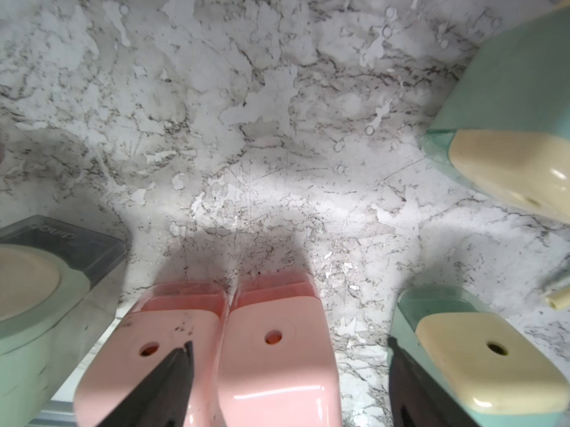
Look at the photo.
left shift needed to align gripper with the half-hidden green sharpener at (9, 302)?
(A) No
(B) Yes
B
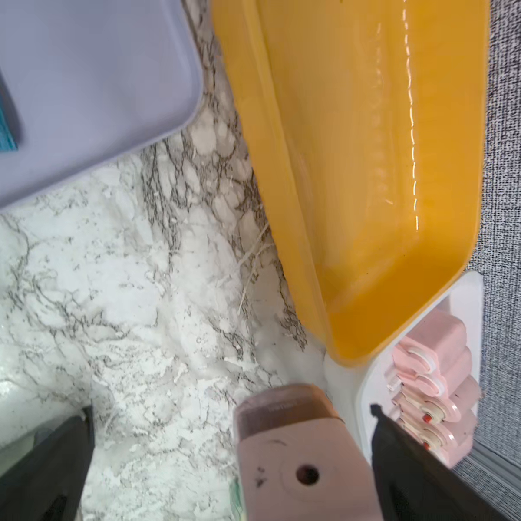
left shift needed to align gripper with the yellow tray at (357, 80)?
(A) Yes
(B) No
B
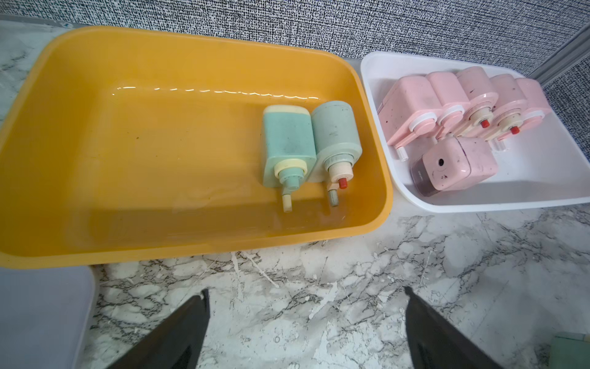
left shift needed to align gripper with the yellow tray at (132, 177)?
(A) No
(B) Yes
B
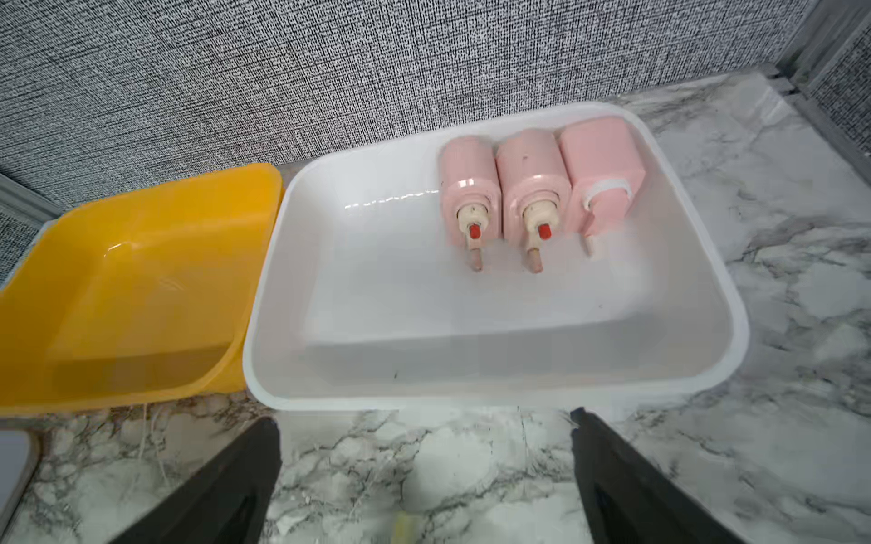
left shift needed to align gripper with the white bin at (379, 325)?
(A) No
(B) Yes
B
